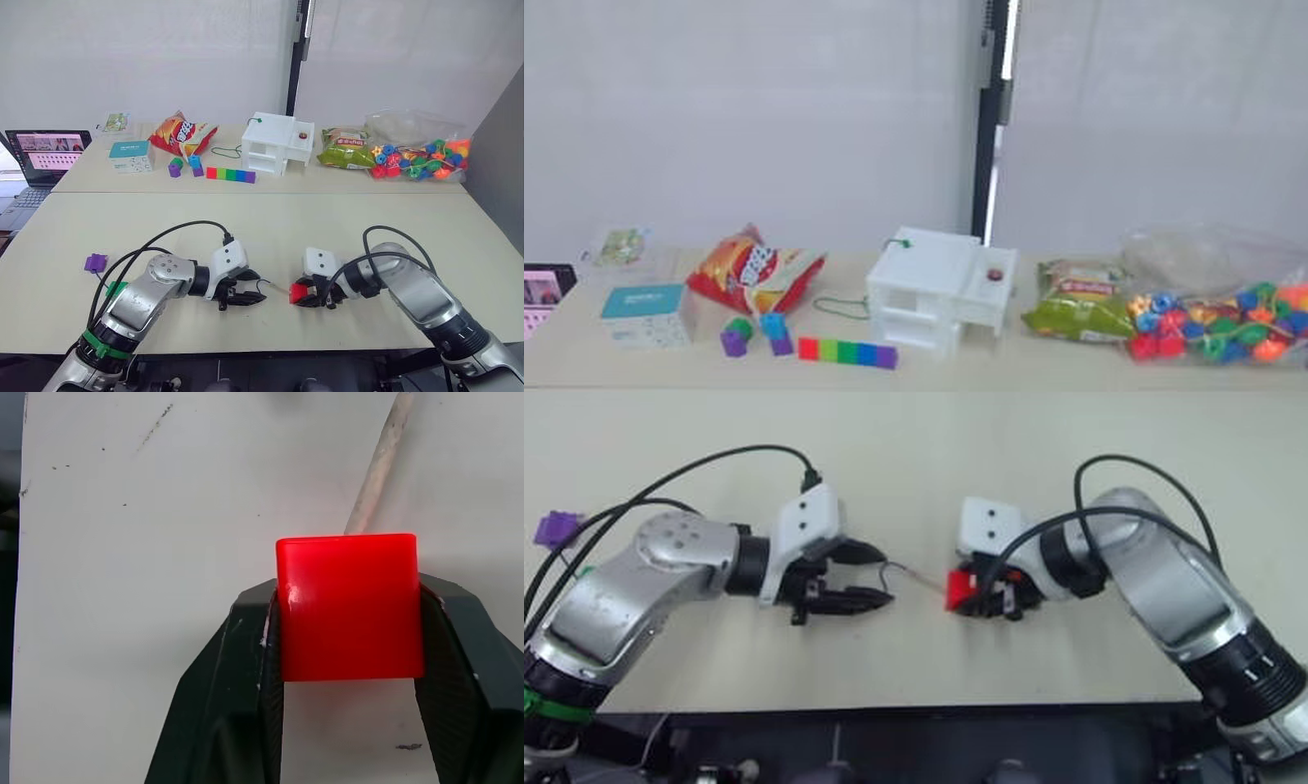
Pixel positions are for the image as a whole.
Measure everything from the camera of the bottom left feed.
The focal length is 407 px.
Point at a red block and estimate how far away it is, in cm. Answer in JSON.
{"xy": [351, 608], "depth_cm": 8.2}
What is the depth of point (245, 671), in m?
0.064
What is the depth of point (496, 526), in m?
0.108
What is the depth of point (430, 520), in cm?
10.9
